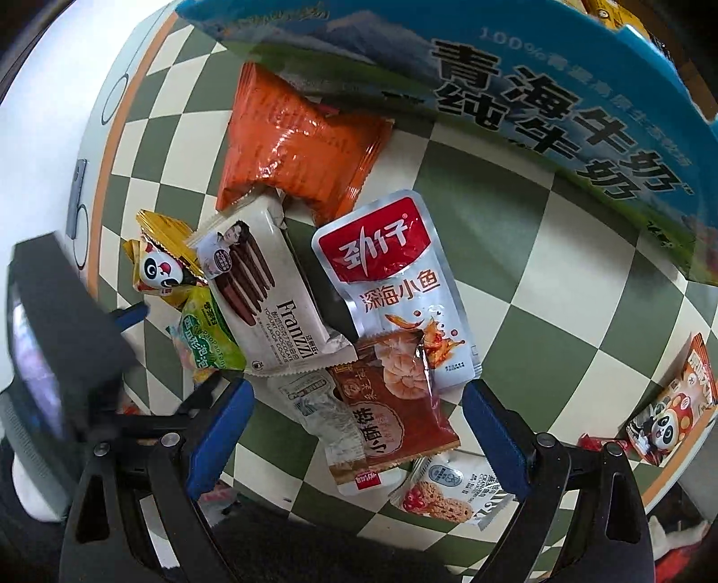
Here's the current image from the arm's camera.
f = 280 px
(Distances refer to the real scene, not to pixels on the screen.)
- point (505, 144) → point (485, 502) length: 25 centimeters
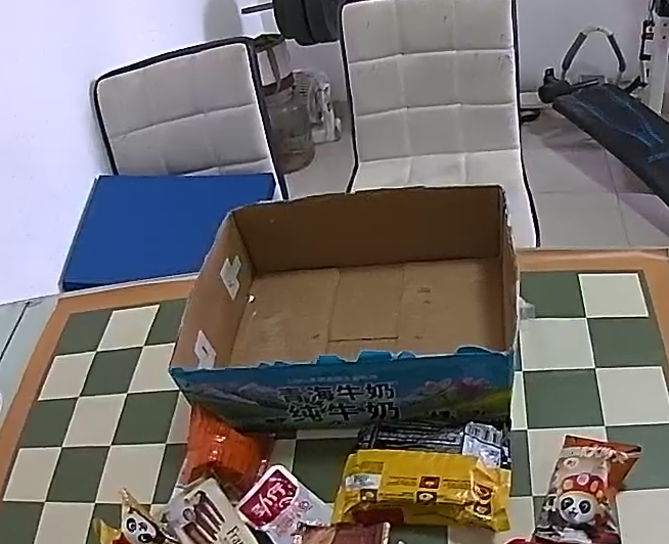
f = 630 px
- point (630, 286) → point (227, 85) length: 92 centimeters
